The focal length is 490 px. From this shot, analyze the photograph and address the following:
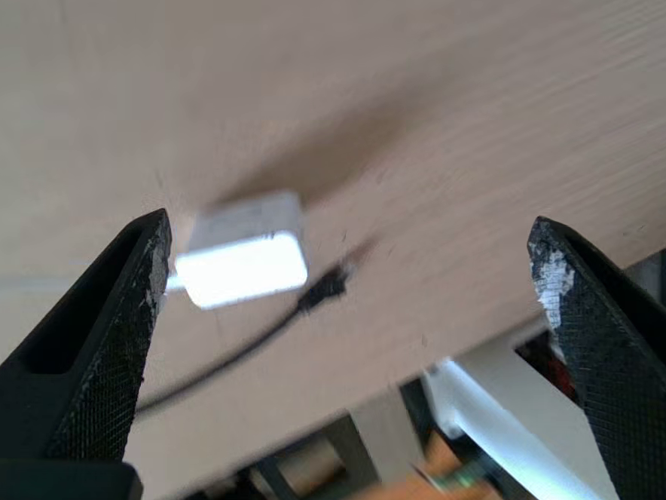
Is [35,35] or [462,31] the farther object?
[462,31]

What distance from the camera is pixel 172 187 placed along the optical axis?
0.248m

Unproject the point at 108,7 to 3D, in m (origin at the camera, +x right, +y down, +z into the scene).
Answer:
(-0.098, -0.106, 0.208)

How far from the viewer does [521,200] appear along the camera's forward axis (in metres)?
0.339

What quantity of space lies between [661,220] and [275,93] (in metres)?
0.299

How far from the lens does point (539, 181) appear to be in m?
0.338

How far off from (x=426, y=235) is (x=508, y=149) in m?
0.076

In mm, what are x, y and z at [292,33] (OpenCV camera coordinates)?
(-20, -108, 243)

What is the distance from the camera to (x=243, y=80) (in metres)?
0.242

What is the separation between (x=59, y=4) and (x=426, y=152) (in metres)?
0.204

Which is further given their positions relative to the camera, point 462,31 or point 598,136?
point 598,136

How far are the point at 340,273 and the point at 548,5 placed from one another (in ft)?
0.659

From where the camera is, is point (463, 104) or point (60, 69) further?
point (463, 104)

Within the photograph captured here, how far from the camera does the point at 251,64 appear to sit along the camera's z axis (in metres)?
0.241

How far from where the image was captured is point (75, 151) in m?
0.224

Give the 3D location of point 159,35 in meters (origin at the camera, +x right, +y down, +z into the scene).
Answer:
(-0.080, -0.098, 0.220)

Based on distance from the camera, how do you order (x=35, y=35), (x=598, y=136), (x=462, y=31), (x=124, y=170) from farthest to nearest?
(x=598, y=136)
(x=462, y=31)
(x=124, y=170)
(x=35, y=35)

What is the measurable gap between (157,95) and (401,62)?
132 millimetres

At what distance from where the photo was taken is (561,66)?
0.306m

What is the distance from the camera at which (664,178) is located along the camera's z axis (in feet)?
1.164

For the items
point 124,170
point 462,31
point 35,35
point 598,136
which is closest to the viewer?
point 35,35

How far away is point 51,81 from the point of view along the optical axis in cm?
21.0

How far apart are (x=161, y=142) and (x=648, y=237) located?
0.351 m
